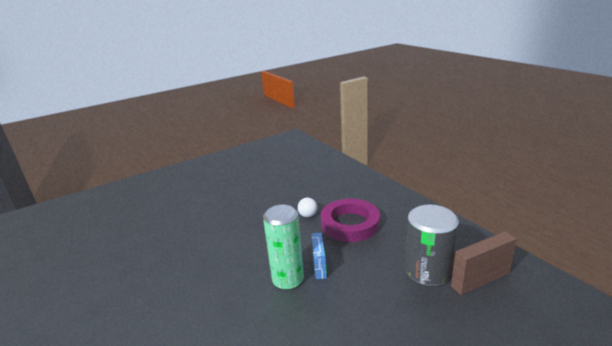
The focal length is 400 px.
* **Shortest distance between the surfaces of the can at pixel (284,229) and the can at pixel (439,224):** 17 cm
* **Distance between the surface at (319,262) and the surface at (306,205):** 18 cm
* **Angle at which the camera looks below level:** 28 deg
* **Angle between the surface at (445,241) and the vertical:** 0 deg
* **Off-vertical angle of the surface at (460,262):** 0 deg
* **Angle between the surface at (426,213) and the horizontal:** 0 deg
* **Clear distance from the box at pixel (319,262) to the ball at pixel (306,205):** 11 cm
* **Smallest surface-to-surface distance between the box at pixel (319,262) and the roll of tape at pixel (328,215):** 5 cm
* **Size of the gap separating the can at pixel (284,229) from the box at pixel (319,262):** 2 cm
